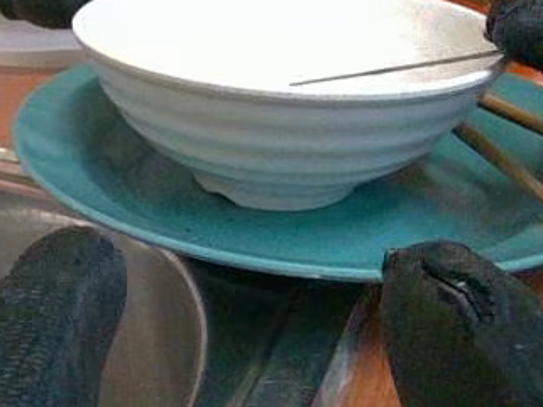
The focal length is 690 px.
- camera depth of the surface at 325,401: 19.1 centimeters
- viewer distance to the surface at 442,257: 9.3 centimeters
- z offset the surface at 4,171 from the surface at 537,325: 23.1 centimeters
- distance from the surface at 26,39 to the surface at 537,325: 42.5 centimeters
